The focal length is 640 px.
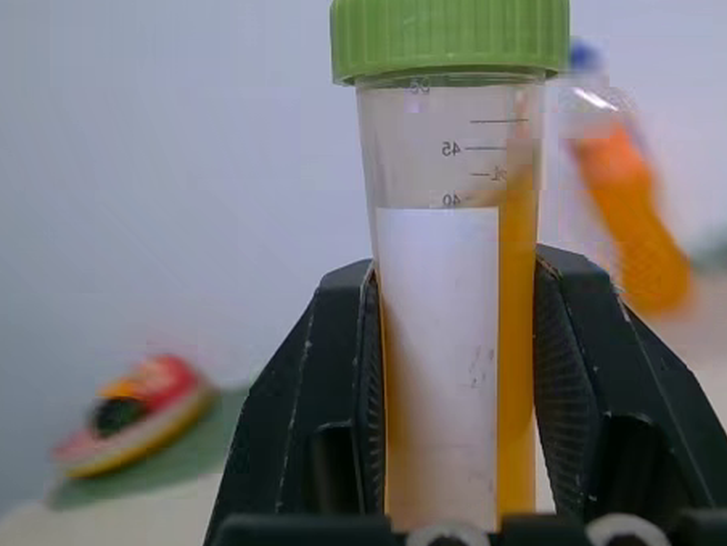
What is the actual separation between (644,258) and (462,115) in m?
0.52

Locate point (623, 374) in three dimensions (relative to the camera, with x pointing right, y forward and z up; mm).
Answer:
(28, 66, -11)

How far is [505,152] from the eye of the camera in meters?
0.08

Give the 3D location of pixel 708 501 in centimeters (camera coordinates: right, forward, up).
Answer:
(3.6, 6.3, -2.4)

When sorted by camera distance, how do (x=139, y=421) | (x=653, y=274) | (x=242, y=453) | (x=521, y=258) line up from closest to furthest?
(x=242, y=453), (x=521, y=258), (x=653, y=274), (x=139, y=421)

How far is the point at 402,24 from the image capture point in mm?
74

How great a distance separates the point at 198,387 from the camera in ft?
2.69

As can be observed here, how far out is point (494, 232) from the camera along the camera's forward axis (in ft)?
0.27

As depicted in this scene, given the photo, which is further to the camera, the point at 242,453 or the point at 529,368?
the point at 529,368

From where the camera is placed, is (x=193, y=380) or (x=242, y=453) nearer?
(x=242, y=453)

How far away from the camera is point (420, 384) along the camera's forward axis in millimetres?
87

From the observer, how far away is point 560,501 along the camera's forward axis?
0.253 ft

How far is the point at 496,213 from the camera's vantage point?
0.08m

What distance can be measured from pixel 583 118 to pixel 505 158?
19.49 inches

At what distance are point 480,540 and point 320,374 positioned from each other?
24 millimetres

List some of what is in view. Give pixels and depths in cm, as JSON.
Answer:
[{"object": "yellow test tube", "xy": [454, 253], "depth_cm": 8.1}]

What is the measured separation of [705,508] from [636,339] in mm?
19

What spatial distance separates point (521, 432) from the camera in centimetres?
9.2
